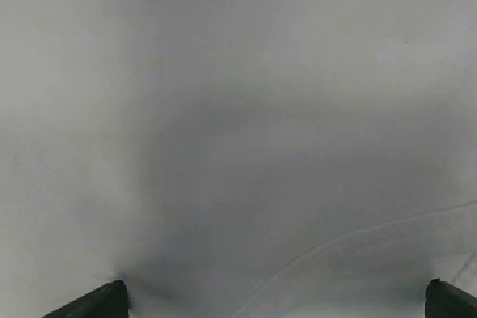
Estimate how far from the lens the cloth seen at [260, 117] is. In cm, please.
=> 12.6
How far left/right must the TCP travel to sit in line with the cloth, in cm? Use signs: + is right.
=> -0.4
